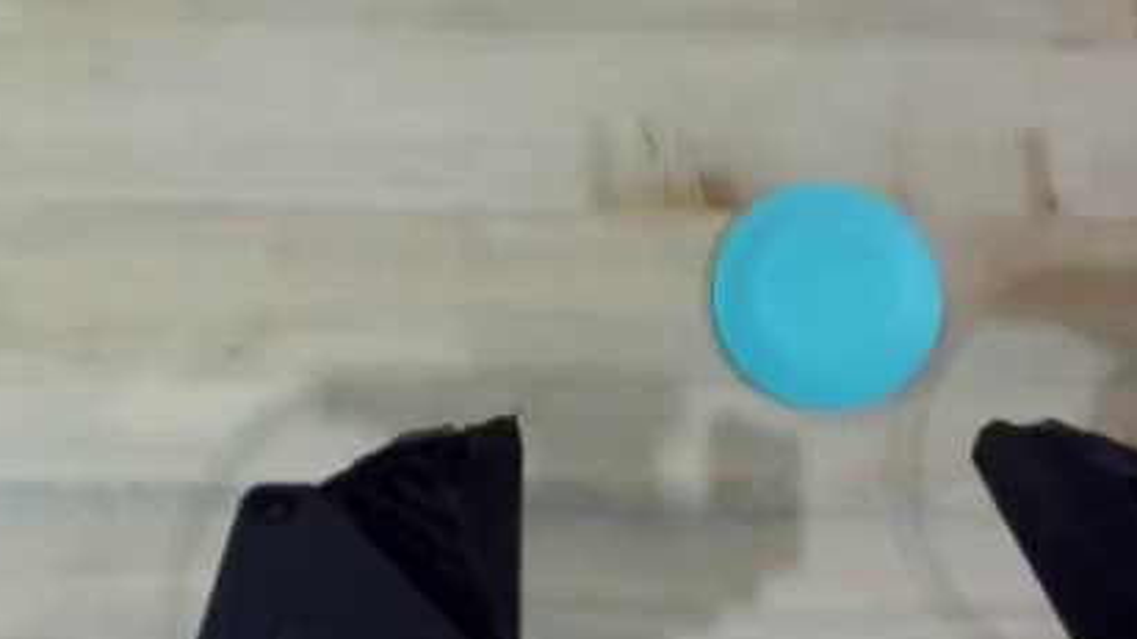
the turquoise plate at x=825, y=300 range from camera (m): 0.501
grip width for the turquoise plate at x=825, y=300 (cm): 11.6
